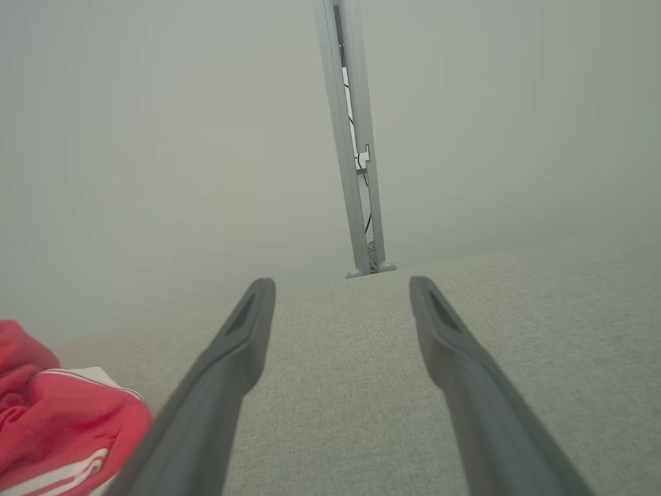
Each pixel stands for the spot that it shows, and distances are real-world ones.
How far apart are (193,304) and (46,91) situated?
1.526 feet

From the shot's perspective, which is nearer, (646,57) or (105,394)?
(105,394)

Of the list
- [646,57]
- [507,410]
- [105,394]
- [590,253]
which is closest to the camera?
[507,410]

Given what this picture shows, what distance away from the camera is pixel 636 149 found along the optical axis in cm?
65.9

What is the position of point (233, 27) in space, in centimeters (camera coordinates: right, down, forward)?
(-15.9, -36.1, 56.9)

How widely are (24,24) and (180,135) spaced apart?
284 mm

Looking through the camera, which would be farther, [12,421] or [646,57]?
[646,57]

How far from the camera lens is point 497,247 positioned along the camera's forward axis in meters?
0.74

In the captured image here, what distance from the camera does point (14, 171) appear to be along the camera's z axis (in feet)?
2.09

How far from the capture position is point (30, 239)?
27.20 inches

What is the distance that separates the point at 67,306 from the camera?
29.71 inches

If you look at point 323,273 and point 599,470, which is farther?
point 323,273

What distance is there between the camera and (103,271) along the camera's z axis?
726 millimetres

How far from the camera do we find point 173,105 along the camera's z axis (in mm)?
610

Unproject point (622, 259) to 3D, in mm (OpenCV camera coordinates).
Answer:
(343, 13, 374)

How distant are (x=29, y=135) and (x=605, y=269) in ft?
2.98

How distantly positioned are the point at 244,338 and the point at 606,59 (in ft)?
2.72

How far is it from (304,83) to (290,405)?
1.764ft

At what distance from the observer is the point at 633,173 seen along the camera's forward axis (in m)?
0.68

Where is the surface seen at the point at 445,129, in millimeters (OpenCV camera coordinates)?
(221, -227, 650)

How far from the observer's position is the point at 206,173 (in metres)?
0.66

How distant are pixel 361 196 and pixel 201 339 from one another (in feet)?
1.44

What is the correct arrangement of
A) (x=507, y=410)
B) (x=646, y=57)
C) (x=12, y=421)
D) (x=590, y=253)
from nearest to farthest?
(x=507, y=410) → (x=12, y=421) → (x=590, y=253) → (x=646, y=57)
